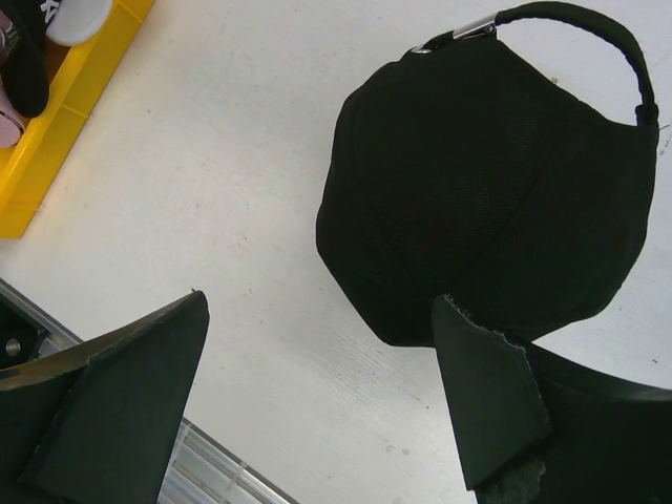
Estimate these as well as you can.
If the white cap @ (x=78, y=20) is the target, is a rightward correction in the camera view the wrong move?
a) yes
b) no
a
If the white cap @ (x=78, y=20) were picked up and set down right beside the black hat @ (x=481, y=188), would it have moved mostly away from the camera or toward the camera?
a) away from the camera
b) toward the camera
b
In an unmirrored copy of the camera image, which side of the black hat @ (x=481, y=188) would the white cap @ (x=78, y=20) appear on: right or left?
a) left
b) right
a
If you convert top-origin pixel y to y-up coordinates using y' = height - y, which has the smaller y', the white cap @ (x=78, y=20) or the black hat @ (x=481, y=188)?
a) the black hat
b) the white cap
a
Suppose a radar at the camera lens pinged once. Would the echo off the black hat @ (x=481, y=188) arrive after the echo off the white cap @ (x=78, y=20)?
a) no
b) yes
a
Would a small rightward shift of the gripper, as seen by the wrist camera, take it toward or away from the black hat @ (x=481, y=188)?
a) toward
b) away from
a
